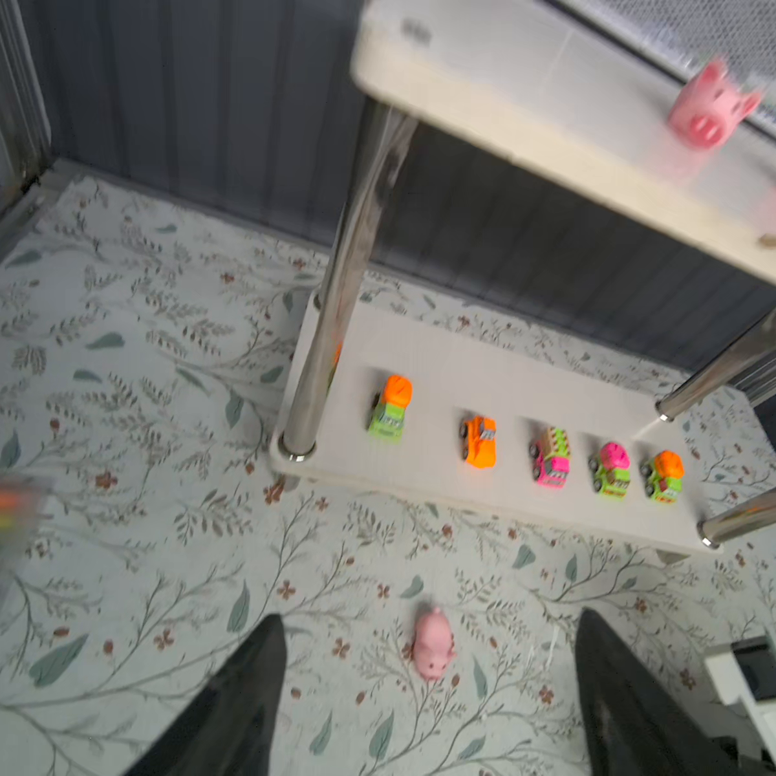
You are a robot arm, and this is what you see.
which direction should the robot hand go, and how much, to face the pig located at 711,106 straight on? 0.141 metres right, 0.108 metres up.
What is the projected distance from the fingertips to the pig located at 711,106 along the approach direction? Roughly 0.185 metres.
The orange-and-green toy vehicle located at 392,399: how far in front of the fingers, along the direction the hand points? Roughly 0.276 metres.
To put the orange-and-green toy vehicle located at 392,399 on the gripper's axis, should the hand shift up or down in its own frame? Down.
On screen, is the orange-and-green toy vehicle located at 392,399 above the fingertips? Yes.
